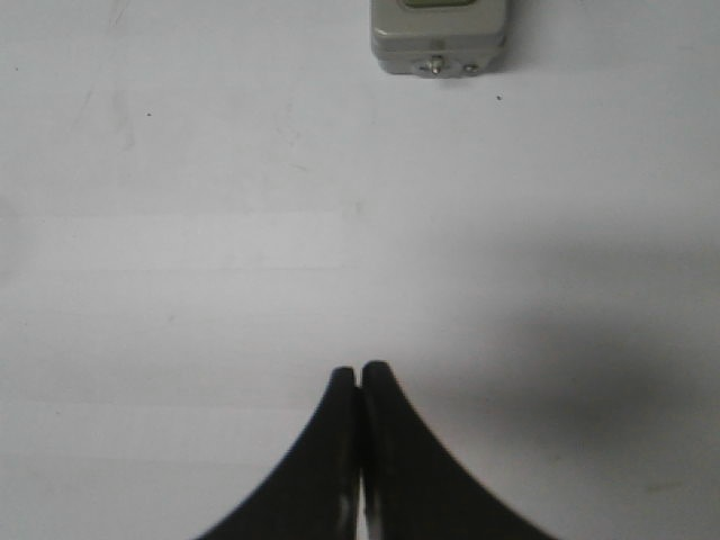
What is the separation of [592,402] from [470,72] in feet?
0.576

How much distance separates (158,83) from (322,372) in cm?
17.9

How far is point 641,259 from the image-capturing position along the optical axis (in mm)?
276

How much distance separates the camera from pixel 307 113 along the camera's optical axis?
0.294 metres

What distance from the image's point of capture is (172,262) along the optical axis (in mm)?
300

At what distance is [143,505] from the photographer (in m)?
0.302

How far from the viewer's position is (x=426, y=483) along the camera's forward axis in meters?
0.072

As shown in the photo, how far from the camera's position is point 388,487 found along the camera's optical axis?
0.239ft

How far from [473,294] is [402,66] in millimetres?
119

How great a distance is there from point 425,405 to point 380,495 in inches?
8.60

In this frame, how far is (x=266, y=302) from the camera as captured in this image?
0.296m

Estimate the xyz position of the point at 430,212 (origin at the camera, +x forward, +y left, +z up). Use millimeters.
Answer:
(288, -38, 23)

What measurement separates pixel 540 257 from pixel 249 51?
187 mm

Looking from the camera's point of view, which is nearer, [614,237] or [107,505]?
[614,237]

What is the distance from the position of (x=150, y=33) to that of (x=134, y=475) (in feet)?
0.784

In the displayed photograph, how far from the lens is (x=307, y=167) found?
294mm

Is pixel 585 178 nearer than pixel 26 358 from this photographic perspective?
Yes

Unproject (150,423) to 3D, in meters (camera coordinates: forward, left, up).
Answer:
(0.301, 0.111, -0.090)

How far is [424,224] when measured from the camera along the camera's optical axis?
0.945 ft

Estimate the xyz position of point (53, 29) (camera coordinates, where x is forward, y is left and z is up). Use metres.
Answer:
(0.307, 0.166, 0.125)
